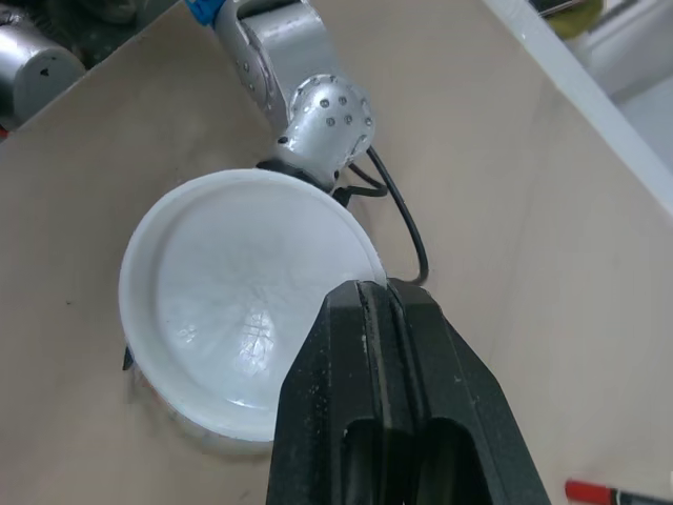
Operator: Calculate the distance from the lid @ 247,305 to the spot at 47,141. Reply in plain English.
Robot: I'd say 19.6 centimetres.
Operator: Of the lid @ 247,305 and the spot at 308,25, which sits deeper in the scene? Reply in plain English.
Robot: The spot at 308,25 is more distant.
Operator: Need to know if the spot at 227,465 is further from the camera than the spot at 157,379. True or false?
Robot: true
Operator: what is distance of the spot at 47,141 to the camera
Reply in plain English.
Robot: Estimated at 22.6 centimetres.
Operator: The spot at 301,280: more than 6.1 centimetres from the lens or not? True or false?
Robot: true
Operator: The spot at 284,112 — depth? Reply in plain English.
Robot: Approximately 24.7 centimetres.
Operator: How far would I have to move to get from the spot at 227,465 to the spot at 308,25 in a straight line? Reply in plain English.
Robot: About 27.1 centimetres.
